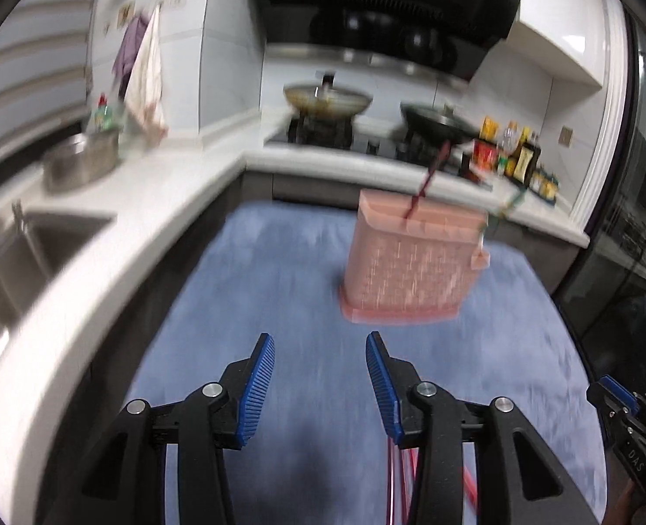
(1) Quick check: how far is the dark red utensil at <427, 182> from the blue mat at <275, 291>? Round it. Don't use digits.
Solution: Twenty-four centimetres
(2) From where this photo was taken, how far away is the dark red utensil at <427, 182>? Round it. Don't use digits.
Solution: Twenty-nine centimetres
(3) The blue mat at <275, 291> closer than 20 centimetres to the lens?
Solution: No
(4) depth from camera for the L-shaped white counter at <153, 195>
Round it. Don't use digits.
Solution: Forty-three centimetres
